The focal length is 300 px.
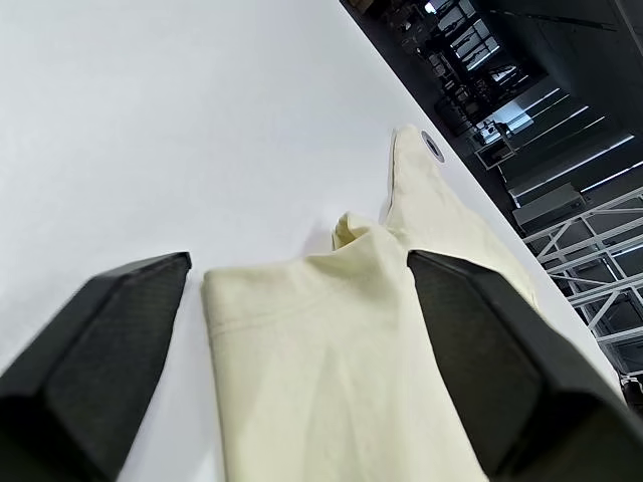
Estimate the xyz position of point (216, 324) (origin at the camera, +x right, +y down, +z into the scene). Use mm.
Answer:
(-34, 23, 99)

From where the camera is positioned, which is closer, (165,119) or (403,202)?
(165,119)

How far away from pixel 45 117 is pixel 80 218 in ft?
0.13

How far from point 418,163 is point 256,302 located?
278 millimetres

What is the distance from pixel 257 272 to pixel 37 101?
92 mm

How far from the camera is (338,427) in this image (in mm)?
107

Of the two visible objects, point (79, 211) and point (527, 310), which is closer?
point (527, 310)

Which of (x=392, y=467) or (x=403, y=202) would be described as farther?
(x=403, y=202)

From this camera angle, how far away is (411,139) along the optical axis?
348 mm

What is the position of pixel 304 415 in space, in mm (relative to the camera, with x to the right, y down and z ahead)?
(-5, 54, 102)

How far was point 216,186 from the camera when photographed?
13.0cm

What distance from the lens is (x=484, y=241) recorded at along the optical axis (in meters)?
0.37

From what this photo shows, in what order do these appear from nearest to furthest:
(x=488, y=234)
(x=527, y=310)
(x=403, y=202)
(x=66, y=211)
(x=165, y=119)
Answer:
(x=527, y=310), (x=66, y=211), (x=165, y=119), (x=403, y=202), (x=488, y=234)

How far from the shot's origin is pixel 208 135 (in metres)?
0.14

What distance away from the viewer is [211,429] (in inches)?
3.46

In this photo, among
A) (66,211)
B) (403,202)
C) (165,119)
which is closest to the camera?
(66,211)

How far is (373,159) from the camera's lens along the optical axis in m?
0.26

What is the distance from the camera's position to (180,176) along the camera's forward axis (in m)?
0.12

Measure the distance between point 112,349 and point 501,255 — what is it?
431 millimetres

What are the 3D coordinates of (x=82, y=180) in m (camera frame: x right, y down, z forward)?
(-0.076, -0.024, 0.098)

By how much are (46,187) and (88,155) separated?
0.060 ft

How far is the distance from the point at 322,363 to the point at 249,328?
31 mm

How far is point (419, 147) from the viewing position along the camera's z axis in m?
0.35
